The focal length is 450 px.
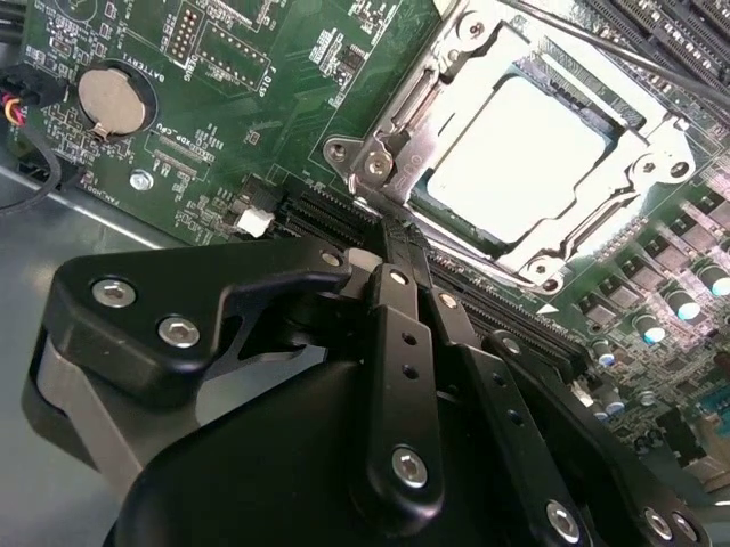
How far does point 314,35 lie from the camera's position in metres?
0.128

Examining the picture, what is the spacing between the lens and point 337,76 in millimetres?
134

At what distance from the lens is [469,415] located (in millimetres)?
87

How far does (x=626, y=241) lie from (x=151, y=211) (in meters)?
0.170

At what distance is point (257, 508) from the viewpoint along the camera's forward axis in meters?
0.055

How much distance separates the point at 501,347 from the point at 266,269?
62mm

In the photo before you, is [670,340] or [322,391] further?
[670,340]

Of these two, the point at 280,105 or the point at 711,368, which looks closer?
the point at 280,105

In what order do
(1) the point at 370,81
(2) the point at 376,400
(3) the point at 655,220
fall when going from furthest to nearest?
(3) the point at 655,220 → (1) the point at 370,81 → (2) the point at 376,400

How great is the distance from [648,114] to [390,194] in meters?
0.080

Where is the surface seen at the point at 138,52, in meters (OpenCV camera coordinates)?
(-0.067, -0.065, 0.133)

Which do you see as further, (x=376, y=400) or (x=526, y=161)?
(x=526, y=161)

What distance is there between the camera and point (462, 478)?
0.241 feet

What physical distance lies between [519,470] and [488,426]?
0.010 meters

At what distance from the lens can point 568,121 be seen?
0.423ft

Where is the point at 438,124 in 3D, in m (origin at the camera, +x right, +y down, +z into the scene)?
(0.022, -0.043, 0.133)

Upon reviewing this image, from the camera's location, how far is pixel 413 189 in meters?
0.149

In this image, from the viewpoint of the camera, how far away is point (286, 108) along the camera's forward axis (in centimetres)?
14.0

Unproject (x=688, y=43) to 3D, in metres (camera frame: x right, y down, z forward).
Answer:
(0.089, -0.062, 0.122)

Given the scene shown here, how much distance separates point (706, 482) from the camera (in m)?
0.194

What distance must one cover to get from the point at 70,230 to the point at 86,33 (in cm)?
6.1

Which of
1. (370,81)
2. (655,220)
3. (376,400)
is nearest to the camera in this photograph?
(376,400)

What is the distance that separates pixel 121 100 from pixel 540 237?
0.140m
